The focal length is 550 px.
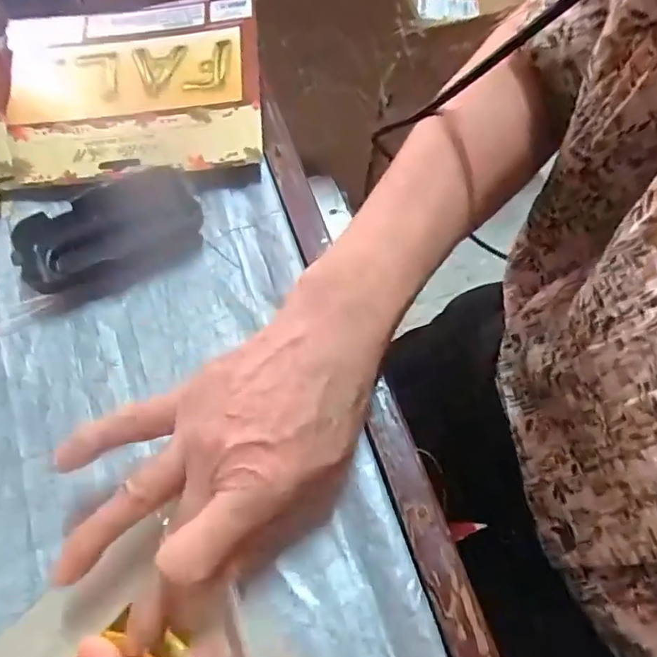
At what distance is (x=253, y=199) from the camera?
0.365m

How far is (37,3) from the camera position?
143.1 cm

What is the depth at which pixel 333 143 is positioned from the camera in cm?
108.6

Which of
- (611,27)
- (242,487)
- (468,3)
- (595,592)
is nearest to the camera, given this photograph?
(242,487)

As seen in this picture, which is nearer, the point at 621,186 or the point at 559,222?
the point at 621,186

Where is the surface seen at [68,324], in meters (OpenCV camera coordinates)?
(-0.158, -0.003, 0.332)

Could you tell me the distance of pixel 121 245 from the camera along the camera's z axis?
35.6 centimetres

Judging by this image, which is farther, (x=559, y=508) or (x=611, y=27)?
(x=559, y=508)

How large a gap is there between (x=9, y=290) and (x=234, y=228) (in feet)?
0.475

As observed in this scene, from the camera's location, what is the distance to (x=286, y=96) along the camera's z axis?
896mm

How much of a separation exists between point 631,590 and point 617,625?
0.073ft

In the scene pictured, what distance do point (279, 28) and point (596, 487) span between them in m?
0.779

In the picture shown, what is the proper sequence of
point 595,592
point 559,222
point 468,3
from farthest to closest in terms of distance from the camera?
point 468,3, point 559,222, point 595,592

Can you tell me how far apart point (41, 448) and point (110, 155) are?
197 mm

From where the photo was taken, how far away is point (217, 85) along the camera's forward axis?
38.6cm

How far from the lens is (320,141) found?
1.057 metres

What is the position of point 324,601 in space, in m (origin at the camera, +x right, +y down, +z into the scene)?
(-0.002, 0.135, 0.272)

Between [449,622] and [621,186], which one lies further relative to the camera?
[621,186]

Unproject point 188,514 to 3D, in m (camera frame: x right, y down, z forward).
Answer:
(-0.061, 0.081, 0.238)

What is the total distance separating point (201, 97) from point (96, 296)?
15.9 cm

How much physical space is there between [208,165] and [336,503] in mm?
228

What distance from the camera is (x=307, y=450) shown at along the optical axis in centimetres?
23.5

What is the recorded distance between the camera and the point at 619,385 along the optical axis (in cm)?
25.0
